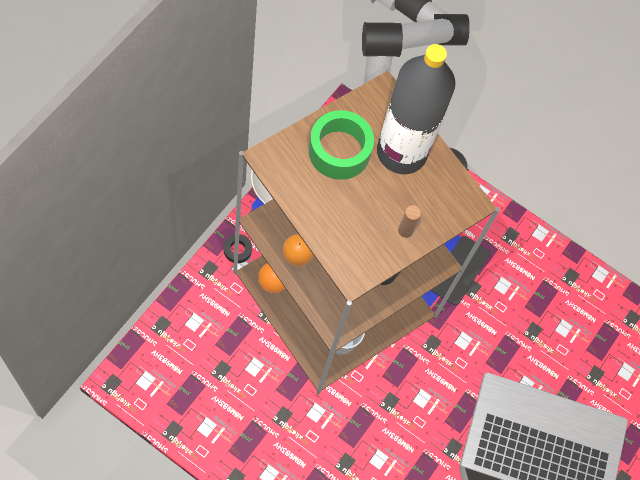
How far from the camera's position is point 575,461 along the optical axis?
2270 mm

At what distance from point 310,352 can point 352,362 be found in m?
0.090

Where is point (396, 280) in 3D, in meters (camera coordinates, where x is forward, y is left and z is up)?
(2.092, -0.145, -0.077)

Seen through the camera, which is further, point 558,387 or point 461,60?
point 461,60

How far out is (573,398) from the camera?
2.335 m

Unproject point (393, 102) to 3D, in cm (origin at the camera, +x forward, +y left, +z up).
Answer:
(170.9, -11.4, 21.3)

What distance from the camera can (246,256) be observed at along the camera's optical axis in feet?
7.779

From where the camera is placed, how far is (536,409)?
2306 millimetres

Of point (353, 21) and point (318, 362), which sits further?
point (353, 21)

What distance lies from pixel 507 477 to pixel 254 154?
886mm

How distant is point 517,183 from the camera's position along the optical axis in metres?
3.551

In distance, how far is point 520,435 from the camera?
89.78 inches

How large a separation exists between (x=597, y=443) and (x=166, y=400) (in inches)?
35.17

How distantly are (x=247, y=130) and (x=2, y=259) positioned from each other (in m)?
1.070

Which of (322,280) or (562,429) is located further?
(562,429)

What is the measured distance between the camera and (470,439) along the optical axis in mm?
2269

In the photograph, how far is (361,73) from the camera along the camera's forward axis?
365.6cm
